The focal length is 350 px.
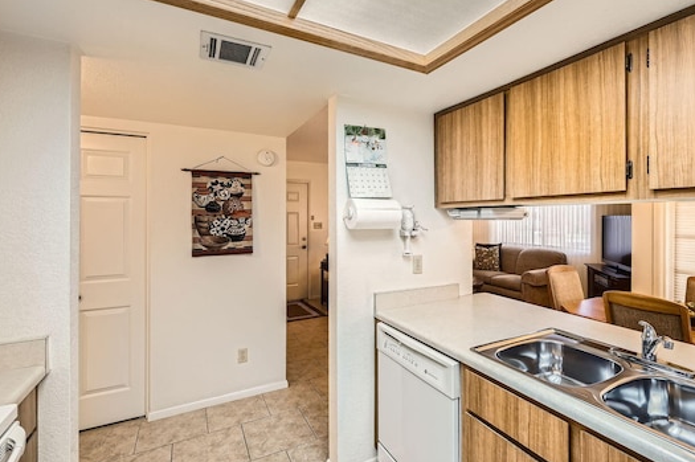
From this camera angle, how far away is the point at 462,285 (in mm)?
2352

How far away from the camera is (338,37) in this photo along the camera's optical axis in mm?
1373

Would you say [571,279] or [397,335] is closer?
[397,335]

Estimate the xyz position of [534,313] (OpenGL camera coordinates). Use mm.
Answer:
(1116, -484, -1994)

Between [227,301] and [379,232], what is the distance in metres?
1.49

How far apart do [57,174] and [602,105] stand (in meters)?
2.14

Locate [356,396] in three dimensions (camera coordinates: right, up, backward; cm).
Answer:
(6, -95, -203)

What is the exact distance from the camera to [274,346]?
3.03 meters

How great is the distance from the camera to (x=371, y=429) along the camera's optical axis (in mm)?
2069

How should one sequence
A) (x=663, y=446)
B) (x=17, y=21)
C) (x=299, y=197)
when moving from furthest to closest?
(x=299, y=197), (x=17, y=21), (x=663, y=446)

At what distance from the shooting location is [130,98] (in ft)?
6.76

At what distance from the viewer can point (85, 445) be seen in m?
2.38

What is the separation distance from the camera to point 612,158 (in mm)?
1259

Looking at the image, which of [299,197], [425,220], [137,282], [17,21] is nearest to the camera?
[17,21]

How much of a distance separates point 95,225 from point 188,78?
140 centimetres

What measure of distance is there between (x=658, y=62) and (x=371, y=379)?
1.99m

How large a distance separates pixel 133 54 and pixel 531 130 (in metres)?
1.82

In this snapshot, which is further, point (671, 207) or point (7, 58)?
point (671, 207)

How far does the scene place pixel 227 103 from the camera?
2111mm

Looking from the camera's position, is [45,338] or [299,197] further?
[299,197]

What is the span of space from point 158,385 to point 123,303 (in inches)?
25.7

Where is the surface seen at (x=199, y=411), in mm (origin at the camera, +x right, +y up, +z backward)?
(-1100, -1348, -2754)

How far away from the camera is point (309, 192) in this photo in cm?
586
